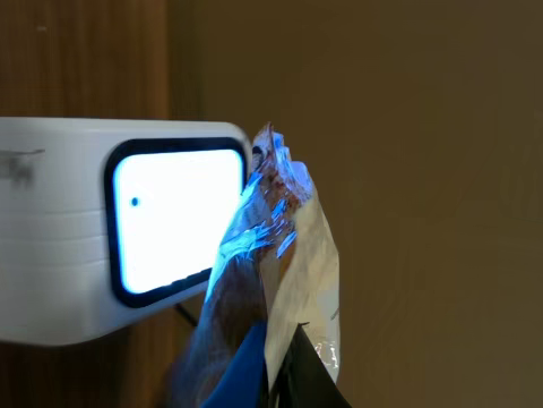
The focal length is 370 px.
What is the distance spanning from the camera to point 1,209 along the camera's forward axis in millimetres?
136

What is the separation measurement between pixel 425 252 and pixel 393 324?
0.064 meters

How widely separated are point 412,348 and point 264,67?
0.799 feet

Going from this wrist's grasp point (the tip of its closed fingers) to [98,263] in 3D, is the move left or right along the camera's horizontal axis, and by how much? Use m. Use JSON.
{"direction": "left", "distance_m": 0.071}

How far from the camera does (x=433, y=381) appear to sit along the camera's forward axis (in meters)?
0.279

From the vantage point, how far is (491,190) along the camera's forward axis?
24.5 centimetres

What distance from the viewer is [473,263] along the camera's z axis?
257mm

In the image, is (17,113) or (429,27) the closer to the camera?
(17,113)

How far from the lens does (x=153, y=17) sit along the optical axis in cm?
26.0

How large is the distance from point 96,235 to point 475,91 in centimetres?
24.0

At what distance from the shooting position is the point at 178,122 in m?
0.173

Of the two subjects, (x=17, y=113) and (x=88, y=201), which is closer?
(x=88, y=201)

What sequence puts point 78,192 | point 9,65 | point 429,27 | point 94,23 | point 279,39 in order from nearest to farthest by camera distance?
point 78,192 → point 9,65 → point 94,23 → point 429,27 → point 279,39

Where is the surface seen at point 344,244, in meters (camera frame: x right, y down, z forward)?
(0.057, 0.031, 0.284)

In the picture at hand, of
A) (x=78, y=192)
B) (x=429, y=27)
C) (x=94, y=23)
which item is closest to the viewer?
(x=78, y=192)

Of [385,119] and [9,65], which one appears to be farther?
[385,119]

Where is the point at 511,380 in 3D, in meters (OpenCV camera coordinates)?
(0.174, 0.128, 0.261)

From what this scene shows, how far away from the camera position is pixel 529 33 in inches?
8.79

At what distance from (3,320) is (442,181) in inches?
10.19

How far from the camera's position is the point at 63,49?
0.196 m

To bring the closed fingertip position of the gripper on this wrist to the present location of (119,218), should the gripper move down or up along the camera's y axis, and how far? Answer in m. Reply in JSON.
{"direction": "up", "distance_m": 0.029}

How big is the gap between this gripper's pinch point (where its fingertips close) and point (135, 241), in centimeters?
9.1

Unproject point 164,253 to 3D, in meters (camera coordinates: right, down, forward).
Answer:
(-0.050, 0.023, 0.175)

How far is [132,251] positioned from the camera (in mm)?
160

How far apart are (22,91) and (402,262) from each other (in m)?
0.257

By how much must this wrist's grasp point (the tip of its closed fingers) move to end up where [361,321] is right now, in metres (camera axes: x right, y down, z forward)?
(0.070, 0.059, 0.196)

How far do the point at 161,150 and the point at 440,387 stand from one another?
0.880ft
